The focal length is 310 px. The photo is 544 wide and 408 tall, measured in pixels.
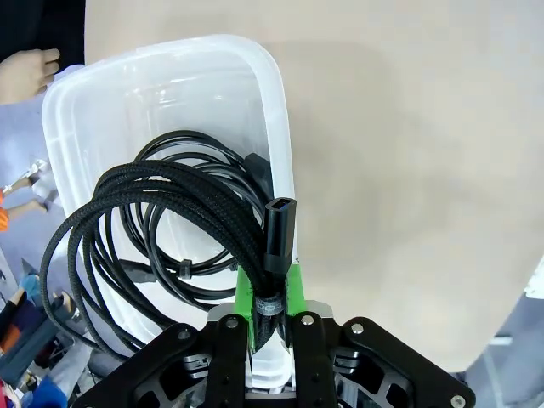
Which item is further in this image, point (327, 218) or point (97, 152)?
point (327, 218)

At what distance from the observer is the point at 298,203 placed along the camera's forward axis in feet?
1.062

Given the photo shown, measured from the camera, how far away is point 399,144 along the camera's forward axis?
0.890 ft

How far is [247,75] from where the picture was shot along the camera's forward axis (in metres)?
0.265

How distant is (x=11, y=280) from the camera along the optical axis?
2467 mm

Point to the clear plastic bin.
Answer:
(255, 71)

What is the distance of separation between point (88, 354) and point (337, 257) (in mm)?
3065

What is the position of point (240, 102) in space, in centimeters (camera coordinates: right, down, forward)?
(-2.9, -10.1, 27.8)

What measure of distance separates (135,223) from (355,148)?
0.246 metres

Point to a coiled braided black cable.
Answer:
(191, 194)

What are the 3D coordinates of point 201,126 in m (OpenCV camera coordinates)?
(-0.069, -0.084, 0.297)

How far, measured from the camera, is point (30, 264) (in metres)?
2.257

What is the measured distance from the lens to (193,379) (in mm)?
98

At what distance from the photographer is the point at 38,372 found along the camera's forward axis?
227.5cm

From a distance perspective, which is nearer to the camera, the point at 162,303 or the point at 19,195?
the point at 162,303

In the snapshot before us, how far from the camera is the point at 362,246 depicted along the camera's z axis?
329 mm

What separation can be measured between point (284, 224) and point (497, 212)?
0.921 ft

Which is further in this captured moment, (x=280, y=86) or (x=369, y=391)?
(x=280, y=86)

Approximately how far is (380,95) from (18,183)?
7.176ft
